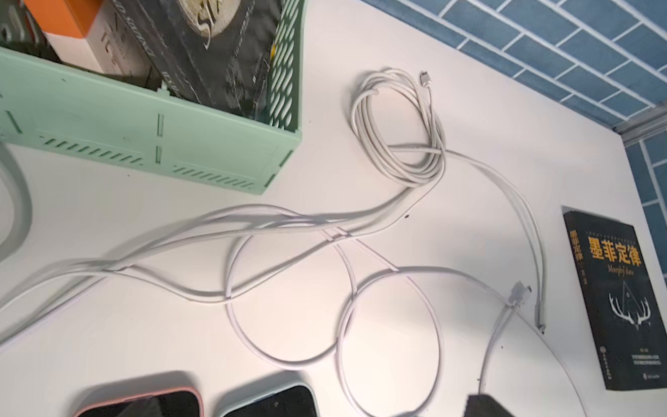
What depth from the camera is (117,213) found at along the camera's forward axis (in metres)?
0.226

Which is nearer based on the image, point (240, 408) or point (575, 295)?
point (240, 408)

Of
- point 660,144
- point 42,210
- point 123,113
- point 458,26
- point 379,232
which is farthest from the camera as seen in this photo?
point 660,144

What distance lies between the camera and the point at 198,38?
16.6 cm

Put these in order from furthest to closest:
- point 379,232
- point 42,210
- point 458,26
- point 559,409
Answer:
point 458,26 > point 559,409 > point 379,232 > point 42,210

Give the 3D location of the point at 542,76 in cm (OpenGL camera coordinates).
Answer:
(34.3, 20.4, -57.6)

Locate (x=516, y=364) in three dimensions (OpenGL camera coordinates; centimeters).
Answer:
(18.4, -14.7, -36.0)

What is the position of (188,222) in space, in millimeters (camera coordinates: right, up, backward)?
(-108, -10, -246)

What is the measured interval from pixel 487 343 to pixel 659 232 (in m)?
0.504

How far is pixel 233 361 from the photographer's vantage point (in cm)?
23.6

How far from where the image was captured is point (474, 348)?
341 mm

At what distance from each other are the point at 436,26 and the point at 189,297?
468 mm

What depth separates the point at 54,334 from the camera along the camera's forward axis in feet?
0.637

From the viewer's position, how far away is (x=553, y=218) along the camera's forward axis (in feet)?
1.541

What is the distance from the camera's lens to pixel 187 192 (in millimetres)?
252

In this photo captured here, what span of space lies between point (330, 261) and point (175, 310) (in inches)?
4.93

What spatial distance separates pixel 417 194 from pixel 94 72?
29.1 centimetres

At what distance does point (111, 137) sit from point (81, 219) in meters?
0.056

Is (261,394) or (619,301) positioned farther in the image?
(619,301)

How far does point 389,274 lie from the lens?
1.035 feet

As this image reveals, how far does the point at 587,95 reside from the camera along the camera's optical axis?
0.615 metres

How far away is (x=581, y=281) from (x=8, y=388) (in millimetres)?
564

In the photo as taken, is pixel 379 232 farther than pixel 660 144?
No
